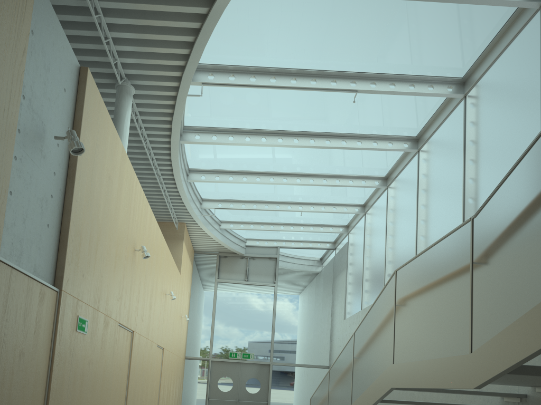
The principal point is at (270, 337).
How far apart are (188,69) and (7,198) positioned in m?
3.90

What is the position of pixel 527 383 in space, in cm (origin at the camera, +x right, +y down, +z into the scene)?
(235, 43, 410)

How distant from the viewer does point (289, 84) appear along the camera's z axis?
660cm

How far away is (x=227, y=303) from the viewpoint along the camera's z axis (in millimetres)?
14769

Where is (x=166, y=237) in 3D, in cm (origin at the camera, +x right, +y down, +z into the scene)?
(-275, -263, 1182)

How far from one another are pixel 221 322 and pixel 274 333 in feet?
5.81

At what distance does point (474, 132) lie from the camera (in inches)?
255

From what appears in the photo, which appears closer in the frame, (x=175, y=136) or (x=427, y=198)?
(x=175, y=136)

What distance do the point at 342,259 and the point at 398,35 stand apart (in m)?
8.28

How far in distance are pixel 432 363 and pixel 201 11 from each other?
443 cm

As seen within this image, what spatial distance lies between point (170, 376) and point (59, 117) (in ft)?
26.2

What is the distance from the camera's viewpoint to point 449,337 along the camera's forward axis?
11.5 feet

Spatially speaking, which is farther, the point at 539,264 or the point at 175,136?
the point at 175,136

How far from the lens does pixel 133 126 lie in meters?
7.26

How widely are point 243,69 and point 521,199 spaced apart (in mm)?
5222

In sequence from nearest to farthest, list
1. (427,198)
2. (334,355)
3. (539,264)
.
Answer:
(539,264) → (427,198) → (334,355)

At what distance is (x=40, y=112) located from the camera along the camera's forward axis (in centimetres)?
335

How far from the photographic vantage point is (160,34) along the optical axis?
5181 millimetres

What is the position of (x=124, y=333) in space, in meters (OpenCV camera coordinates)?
(-2.03, -0.04, 6.25)

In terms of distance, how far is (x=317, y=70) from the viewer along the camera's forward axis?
6552 mm

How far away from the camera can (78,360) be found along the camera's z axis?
4.38m

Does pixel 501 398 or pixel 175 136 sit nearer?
pixel 501 398

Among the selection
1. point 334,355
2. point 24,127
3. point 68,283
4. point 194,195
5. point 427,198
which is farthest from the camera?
point 334,355
